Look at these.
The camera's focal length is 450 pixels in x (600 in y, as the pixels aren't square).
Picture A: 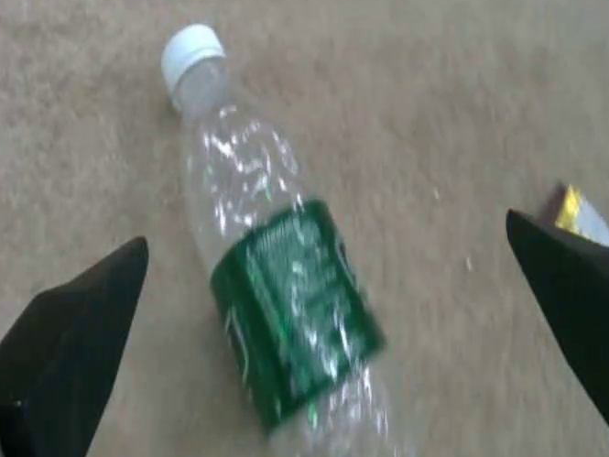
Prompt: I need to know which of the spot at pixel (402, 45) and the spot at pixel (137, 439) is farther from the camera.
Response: the spot at pixel (402, 45)

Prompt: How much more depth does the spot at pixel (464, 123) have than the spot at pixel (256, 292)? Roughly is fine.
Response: 6 inches

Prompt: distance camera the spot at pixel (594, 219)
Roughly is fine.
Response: 12 inches

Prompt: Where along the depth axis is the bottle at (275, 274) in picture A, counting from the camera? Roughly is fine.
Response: 7 inches

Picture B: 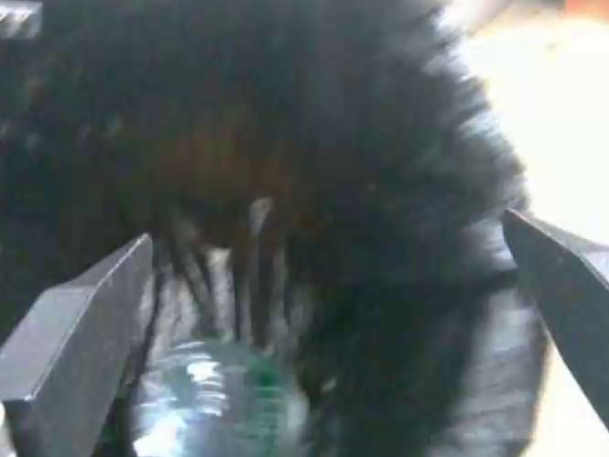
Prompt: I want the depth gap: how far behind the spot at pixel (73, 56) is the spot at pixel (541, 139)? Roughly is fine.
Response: 26 inches

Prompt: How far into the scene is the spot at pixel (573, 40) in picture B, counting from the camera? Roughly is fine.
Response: 49 inches

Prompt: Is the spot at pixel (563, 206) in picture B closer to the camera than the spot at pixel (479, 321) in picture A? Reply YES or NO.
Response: NO

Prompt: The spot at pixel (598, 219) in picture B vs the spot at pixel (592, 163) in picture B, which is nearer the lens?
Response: the spot at pixel (598, 219) in picture B

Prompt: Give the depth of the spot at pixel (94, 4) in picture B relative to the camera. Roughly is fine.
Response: 9 inches

